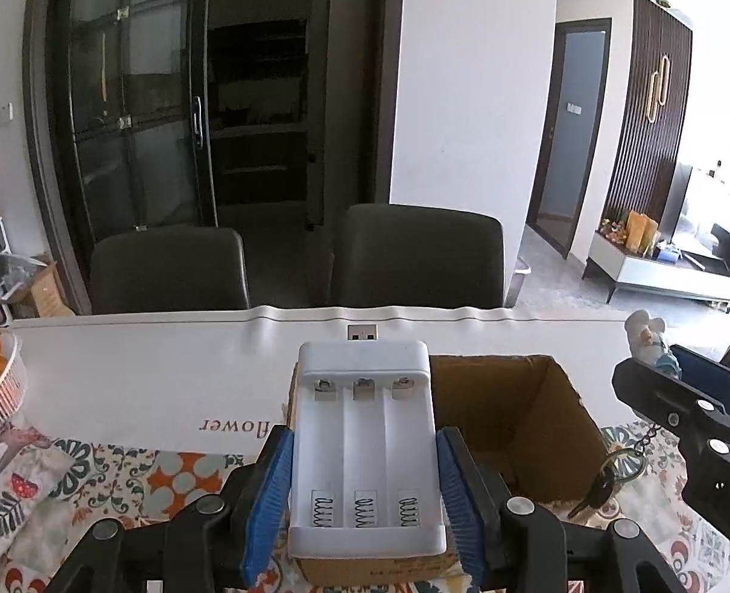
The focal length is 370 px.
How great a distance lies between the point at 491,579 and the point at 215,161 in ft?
11.413

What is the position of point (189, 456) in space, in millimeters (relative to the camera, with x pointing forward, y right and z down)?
(366, -206, 180)

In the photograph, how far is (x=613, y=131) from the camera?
79.91 inches

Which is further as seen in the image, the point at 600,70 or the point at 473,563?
the point at 600,70

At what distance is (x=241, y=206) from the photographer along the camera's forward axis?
3235mm

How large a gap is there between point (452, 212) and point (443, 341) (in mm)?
360

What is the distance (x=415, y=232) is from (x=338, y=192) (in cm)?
89.0

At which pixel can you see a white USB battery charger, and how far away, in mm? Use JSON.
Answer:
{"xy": [366, 446], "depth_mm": 113}

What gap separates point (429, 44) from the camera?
42.70 inches

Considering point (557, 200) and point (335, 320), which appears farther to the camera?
point (557, 200)

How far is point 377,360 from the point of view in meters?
0.126

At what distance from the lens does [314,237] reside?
1.727 meters

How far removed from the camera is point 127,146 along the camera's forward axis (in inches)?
49.42

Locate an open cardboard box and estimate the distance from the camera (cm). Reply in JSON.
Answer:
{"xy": [544, 415], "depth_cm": 31.4}

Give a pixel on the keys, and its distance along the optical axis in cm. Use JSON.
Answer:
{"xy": [607, 485], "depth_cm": 19.9}

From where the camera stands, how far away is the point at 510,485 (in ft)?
1.122

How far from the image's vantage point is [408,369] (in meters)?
0.124

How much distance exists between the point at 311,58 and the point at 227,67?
1.887 meters

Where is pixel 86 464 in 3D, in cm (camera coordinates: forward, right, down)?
(32.9, -34.9, 19.6)

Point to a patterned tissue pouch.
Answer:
(1, 494)

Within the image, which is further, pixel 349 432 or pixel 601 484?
pixel 601 484
